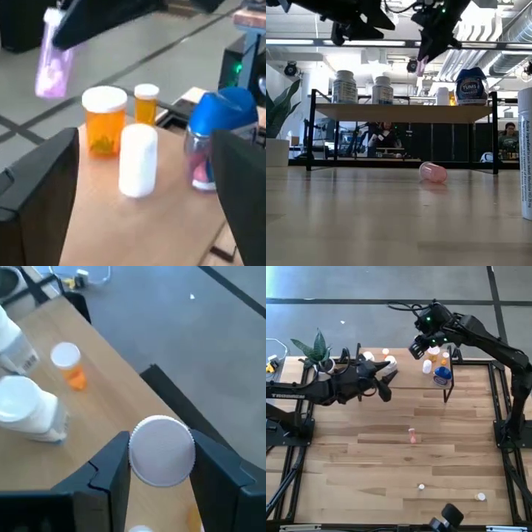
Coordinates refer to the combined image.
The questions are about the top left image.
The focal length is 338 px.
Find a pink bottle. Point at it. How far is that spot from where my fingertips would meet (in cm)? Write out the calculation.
Where the fingertips would meet: pixel (151, 145), depth ≈ 11.0 cm
Pink bottle: pixel (50, 71), depth ≈ 24.2 cm
Ahead = object depth - fingertip depth = 24.2 - 11.0 = 13.2 cm
Right of the fingertips ≈ -6.1 cm
Down from the fingertips ≈ -3.0 cm
Distance = sqrt(ahead^2 + right^2 + down^2) = sqrt(13.2^2 + (-6.1)^2 + (-3.0)^2) = 14.8 cm
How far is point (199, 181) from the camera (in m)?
0.306
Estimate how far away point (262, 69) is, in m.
1.885
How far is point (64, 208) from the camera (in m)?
0.087
